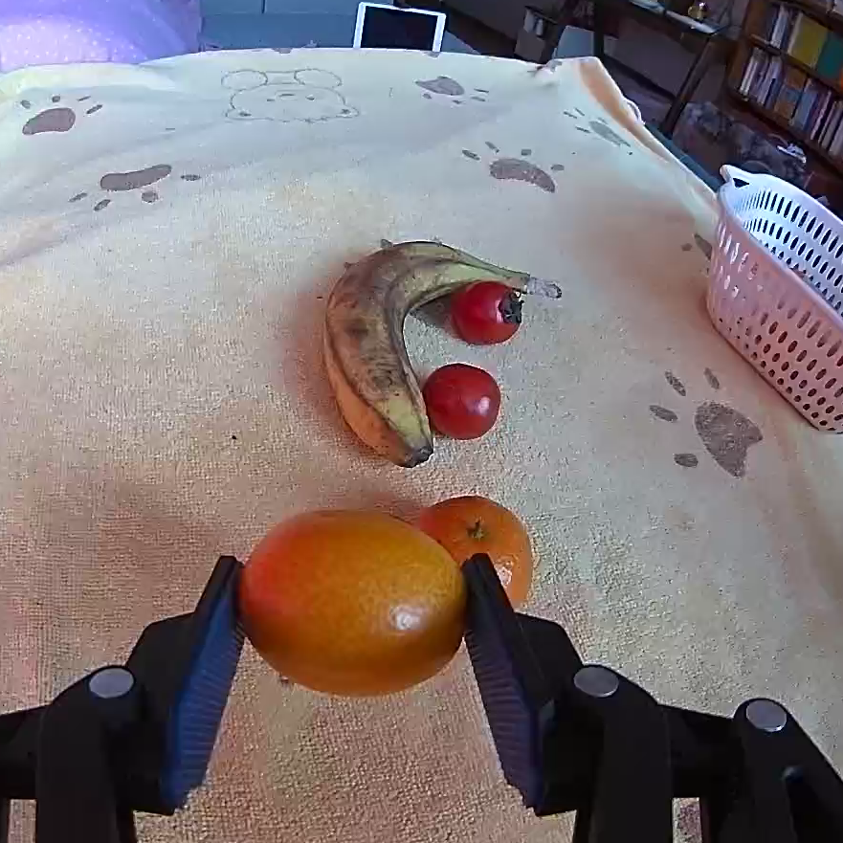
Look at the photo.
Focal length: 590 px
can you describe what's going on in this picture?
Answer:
a black gripper is holding an oval orange fruit over a pale yellow cloth with paw prints on it. a banana, two round red items and a small round orange fruit are on the cloth, with a white basket off to the right. there's a bookshelf in the background.
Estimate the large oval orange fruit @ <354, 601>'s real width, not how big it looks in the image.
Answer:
A grasp on the large oval orange fruit @ <354, 601> requires a jaw opening of about 0.042 m.
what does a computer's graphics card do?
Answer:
it handles the work of drawing images and video for the screen.
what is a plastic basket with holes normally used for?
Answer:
it's used for holding, carrying or storing things.
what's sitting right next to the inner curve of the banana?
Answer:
two small round red things
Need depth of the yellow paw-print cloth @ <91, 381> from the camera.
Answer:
Measured from the camera, the yellow paw-print cloth @ <91, 381> is 0.216 m away.
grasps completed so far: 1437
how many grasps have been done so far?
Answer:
1437 grasps
